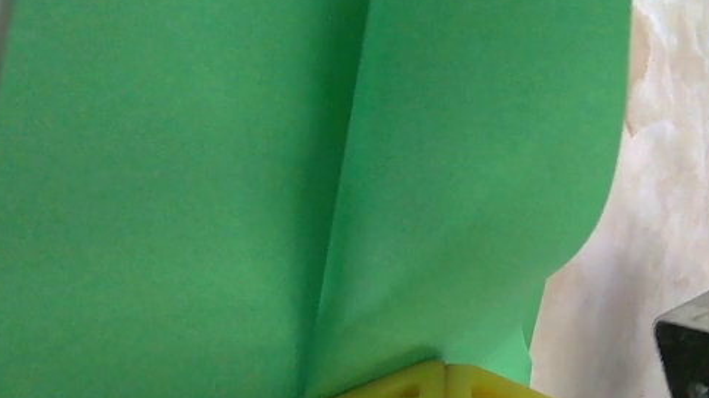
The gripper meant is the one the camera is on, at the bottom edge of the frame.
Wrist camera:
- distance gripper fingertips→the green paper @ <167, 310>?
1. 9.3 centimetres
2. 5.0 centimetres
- 2
